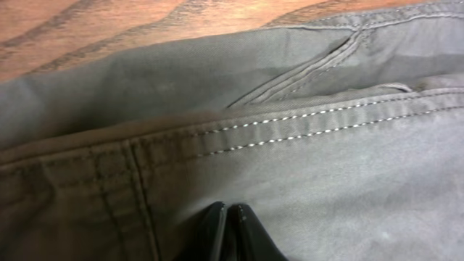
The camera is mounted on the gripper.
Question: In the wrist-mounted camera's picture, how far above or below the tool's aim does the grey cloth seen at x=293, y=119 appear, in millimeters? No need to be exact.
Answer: Shift 26 millimetres up to line up.

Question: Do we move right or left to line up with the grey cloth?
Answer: Right, that's it.

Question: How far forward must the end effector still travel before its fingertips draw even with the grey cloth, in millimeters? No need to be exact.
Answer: Something like 36 millimetres.

